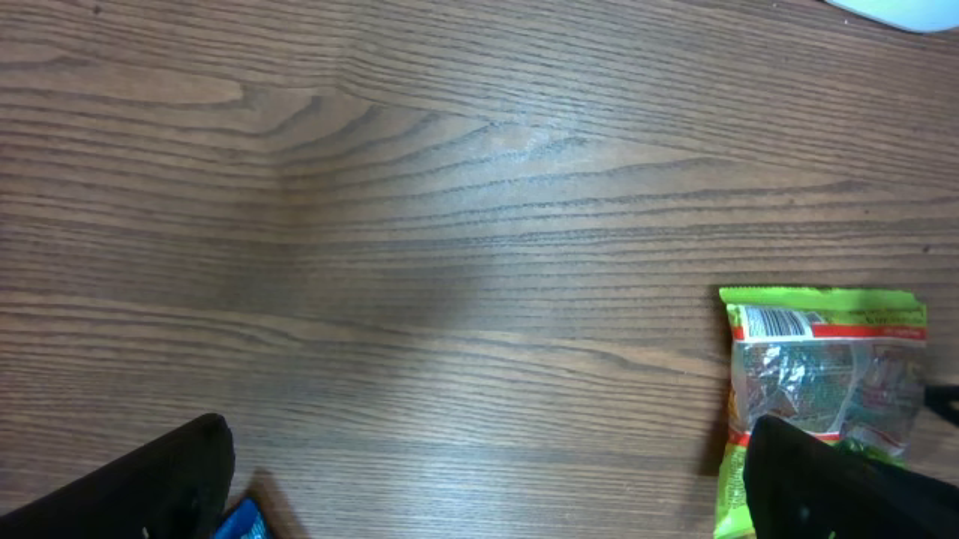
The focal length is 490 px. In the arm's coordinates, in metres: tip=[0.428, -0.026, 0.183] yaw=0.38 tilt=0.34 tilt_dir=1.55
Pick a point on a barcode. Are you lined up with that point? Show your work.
Barcode: pixel (773, 322)
Spot straight below the gripper: (435, 283)
Error right in the image ≈ 0.209 m
Error up in the image ≈ -0.027 m
Image right, in the arm's axes = (cos(yaw), sin(yaw)) = (cos(0.38), sin(0.38)) = (0.929, 0.371)
Image up, in the arm's axes = (-sin(yaw), cos(yaw)) = (-0.371, 0.929)
Move = error right × image right + error up × image up = 0.209 × (0.929, 0.371) + (-0.027) × (-0.371, 0.929) = (0.204, 0.052) m
Goal = tip + move = (0.428, -0.026) + (0.204, 0.052) = (0.632, 0.026) m
Length of the move = √(0.204² + 0.052²) = 0.211 m
Lined up (within 0.02 m)? 0.211 ≥ 0.02, so no
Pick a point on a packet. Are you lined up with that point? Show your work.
Packet: pixel (827, 342)
Spot straight below the gripper: (435, 283)
Error right in the image ≈ 0.248 m
Error up in the image ≈ -0.041 m
Image right, in the arm's axes = (cos(yaw), sin(yaw)) = (cos(0.38), sin(0.38)) = (0.929, 0.371)
Image up, in the arm's axes = (-sin(yaw), cos(yaw)) = (-0.371, 0.929)
Move = error right × image right + error up × image up = 0.248 × (0.929, 0.371) + (-0.041) × (-0.371, 0.929) = (0.246, 0.054) m
Goal = tip + move = (0.428, -0.026) + (0.246, 0.054) = (0.674, 0.028) m
Length of the move = √(0.246² + 0.054²) = 0.252 m
Lined up (within 0.02 m)? 0.252 ≥ 0.02, so no
